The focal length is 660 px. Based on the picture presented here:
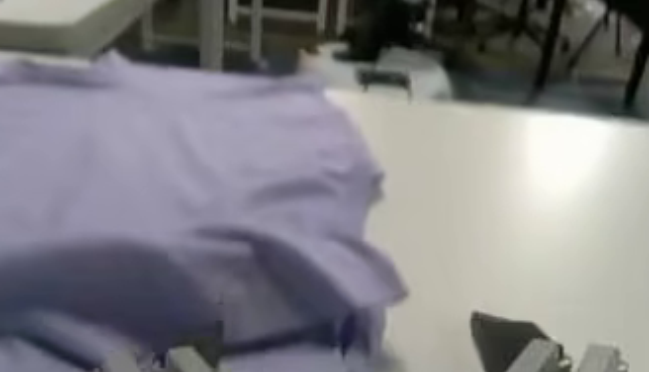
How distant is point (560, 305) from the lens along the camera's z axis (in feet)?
1.00

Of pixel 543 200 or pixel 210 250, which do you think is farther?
pixel 543 200

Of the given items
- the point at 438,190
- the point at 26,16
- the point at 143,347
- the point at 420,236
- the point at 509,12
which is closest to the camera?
the point at 143,347

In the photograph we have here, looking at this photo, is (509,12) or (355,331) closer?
(355,331)

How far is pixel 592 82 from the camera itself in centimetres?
334.0

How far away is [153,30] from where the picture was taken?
3.34 meters

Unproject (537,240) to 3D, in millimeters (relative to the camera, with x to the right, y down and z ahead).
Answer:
(119, 30, 358)

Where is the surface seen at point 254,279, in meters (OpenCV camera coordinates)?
(-0.030, 0.041, 0.288)

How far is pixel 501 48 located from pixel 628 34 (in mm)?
910

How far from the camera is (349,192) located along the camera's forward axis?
1.272 ft

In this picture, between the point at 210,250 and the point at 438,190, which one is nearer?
the point at 210,250

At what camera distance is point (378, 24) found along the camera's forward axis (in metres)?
2.35

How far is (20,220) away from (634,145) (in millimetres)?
427

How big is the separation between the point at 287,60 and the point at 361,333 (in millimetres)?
3006

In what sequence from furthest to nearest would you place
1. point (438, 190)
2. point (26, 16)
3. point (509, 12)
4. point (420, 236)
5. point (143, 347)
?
1. point (509, 12)
2. point (26, 16)
3. point (438, 190)
4. point (420, 236)
5. point (143, 347)

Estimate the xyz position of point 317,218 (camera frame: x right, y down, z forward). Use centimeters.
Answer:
(-0.3, 1.8, 35.7)

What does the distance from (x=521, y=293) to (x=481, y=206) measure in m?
0.09

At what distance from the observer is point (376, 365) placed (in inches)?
10.30

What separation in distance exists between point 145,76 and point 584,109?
279.6 centimetres

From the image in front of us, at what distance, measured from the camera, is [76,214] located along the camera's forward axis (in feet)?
1.13

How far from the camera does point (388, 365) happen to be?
0.26 m

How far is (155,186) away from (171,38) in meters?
3.02

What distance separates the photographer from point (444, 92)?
2272 mm
